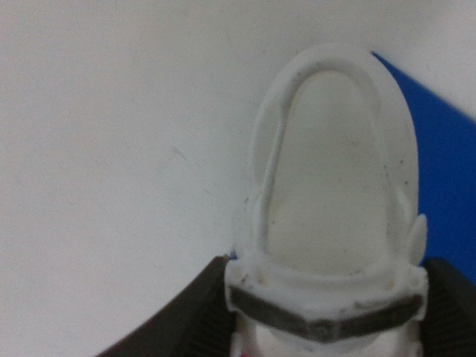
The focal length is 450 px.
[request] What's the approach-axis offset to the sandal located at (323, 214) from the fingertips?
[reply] 3.8 centimetres.
